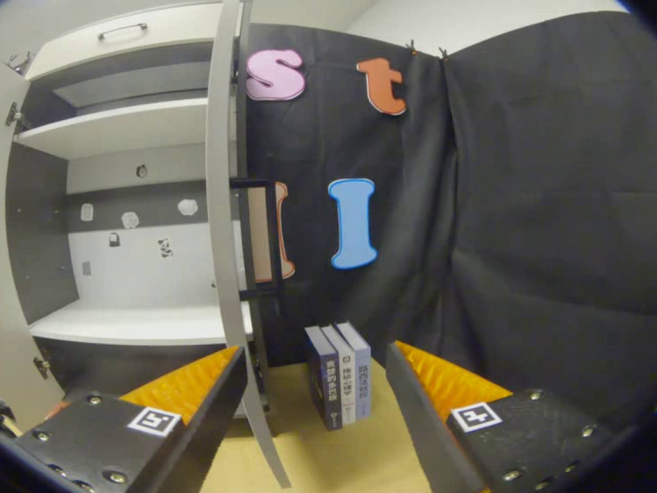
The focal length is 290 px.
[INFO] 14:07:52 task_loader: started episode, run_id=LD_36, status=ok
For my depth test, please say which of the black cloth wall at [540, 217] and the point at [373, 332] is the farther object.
The point at [373, 332]
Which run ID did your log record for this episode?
The log recorded the run ID LD_36.
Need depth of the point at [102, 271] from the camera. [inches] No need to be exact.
23 inches
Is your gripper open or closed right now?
My gripper is open.
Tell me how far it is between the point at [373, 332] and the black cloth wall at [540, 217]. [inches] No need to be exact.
29 inches
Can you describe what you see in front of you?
I see a light wooden surface with three thick books standing upright between my two gripper fingers. Behind them hangs a black cloth with large colourful letter shapes on it, and to the left is an open white and grey cabinet with shelves and a few small stickers inside.
